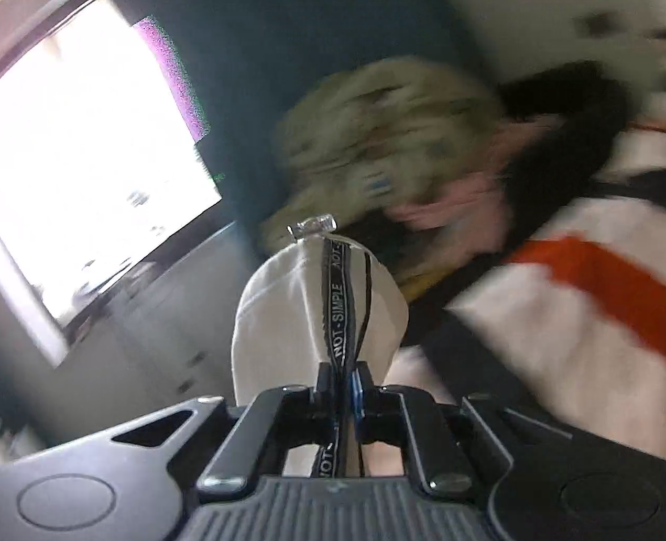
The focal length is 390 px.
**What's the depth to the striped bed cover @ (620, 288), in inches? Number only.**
13.9

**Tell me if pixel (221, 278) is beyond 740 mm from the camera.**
yes

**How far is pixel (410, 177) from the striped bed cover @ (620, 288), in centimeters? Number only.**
84.1

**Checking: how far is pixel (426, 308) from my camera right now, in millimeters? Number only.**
1060

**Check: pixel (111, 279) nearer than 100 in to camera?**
yes

